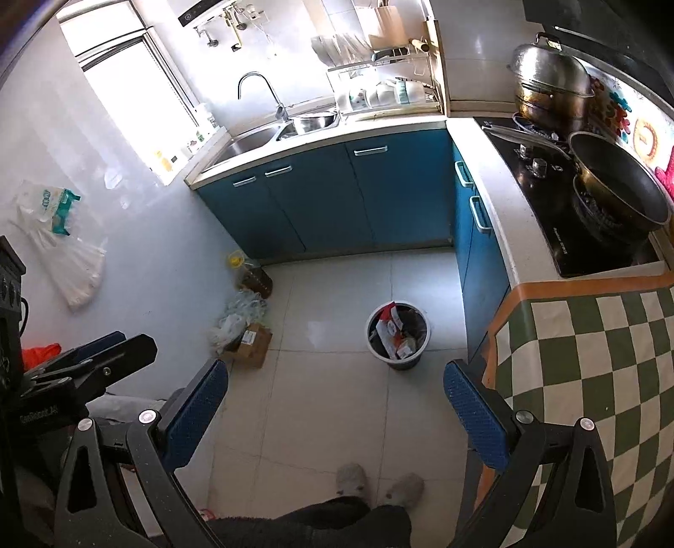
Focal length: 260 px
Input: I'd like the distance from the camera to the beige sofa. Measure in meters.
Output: Not visible.
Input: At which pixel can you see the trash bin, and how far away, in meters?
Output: (396, 335), 0.953 metres
